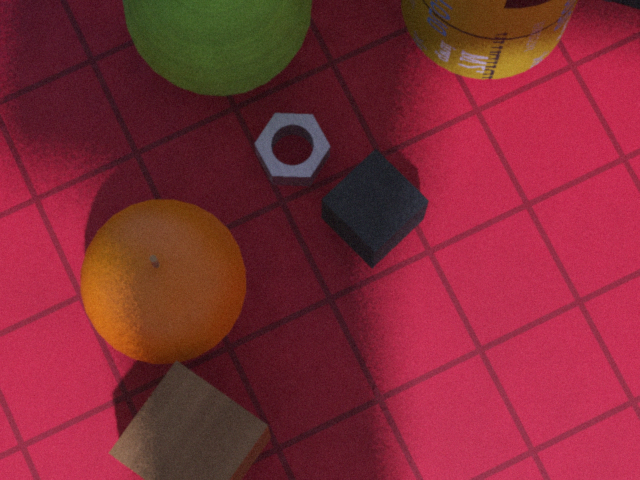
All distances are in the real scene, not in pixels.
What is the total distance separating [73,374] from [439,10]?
197 millimetres

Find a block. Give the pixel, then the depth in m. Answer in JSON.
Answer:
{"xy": [374, 208], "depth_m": 0.577}

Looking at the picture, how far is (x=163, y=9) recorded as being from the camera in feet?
1.841

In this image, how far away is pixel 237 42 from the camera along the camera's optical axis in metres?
0.562

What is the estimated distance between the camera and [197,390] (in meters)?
0.549

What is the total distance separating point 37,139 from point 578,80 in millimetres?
219

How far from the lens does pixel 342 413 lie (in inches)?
23.14

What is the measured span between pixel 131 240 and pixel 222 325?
0.046 metres

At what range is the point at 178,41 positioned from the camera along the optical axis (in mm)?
563

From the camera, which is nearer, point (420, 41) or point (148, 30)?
point (148, 30)

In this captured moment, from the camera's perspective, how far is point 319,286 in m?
0.599

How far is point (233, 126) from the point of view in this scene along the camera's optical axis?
0.614 metres

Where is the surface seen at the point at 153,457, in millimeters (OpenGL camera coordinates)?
(-59, -77, -543)

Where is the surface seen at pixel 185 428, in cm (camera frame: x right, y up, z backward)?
(-4.8, -6.7, -54.5)

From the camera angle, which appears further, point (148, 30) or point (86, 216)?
point (86, 216)

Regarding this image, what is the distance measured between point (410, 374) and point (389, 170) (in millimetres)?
80

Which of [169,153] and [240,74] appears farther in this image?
[169,153]

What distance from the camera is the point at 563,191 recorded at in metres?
0.609
